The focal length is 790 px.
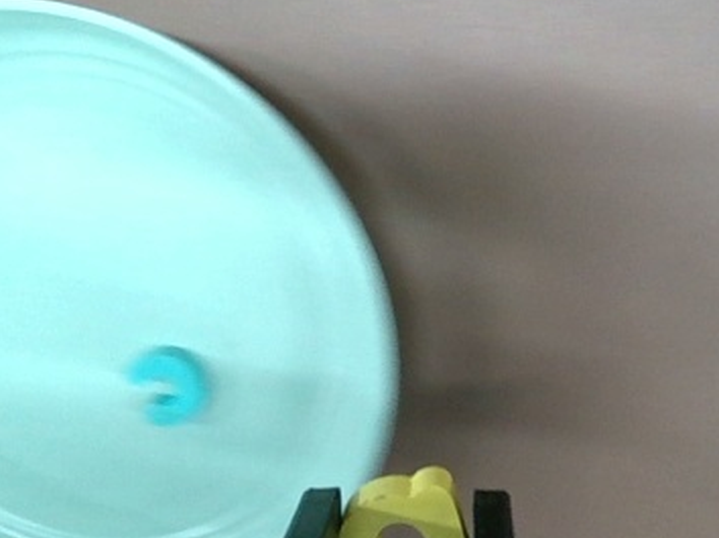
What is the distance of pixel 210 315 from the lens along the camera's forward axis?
0.249 meters

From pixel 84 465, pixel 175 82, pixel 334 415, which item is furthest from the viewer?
pixel 84 465

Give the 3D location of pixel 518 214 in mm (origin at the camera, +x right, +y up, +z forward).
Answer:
(48, 17, 232)

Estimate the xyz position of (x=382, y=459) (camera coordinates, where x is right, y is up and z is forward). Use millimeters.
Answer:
(8, -63, 262)

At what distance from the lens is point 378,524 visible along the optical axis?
0.482 feet

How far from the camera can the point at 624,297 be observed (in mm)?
234

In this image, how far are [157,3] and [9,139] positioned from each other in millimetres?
60

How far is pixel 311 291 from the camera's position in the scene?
236 millimetres

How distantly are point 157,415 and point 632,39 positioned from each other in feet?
0.605

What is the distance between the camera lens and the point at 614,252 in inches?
9.09

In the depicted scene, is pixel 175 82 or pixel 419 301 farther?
pixel 419 301

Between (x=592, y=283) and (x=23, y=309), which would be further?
(x=23, y=309)

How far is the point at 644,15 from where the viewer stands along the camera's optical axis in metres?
0.210

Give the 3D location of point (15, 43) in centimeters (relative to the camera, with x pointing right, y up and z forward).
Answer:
(-9.3, 6.2, 22.4)

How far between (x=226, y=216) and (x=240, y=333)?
37 millimetres

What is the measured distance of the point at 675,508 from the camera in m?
0.252

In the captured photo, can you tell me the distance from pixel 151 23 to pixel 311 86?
5.0cm

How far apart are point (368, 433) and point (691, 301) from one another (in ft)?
0.345

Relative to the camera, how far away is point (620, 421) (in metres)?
0.246

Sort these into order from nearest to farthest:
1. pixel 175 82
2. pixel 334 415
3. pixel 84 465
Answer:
1. pixel 175 82
2. pixel 334 415
3. pixel 84 465

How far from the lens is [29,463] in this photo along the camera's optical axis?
273 mm

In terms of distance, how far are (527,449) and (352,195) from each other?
3.93 inches

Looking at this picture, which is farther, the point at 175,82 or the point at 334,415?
the point at 334,415
